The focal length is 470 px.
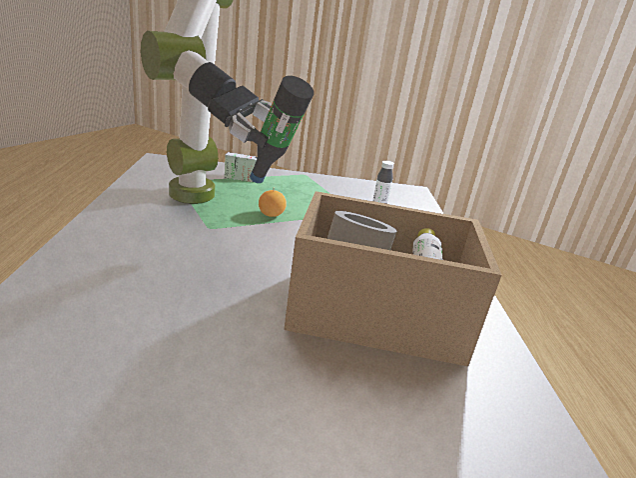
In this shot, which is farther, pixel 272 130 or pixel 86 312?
pixel 272 130

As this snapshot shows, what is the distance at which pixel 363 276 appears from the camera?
693mm

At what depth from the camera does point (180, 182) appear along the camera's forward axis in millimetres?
1154

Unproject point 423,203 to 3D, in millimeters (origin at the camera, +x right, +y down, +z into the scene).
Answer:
(311, -104, 1365)

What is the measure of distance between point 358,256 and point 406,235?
0.683 feet

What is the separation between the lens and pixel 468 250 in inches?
32.12

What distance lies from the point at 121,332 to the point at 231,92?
1.565 feet

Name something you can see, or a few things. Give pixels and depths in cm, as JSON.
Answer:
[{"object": "bottle", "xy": [383, 183], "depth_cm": 125.6}, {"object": "box", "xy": [239, 166], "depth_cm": 131.8}]

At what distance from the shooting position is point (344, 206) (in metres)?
0.850

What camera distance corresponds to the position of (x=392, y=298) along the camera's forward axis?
0.702m

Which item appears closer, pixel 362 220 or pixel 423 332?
pixel 423 332

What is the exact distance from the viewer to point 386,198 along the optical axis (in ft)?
4.199

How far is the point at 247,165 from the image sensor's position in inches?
51.72

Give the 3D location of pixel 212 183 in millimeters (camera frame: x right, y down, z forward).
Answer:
(-270, -142, 1191)

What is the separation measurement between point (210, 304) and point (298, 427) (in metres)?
0.288

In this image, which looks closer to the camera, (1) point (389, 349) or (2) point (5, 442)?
(2) point (5, 442)

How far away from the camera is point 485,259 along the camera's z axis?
0.706 meters

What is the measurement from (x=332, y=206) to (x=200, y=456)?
1.554ft
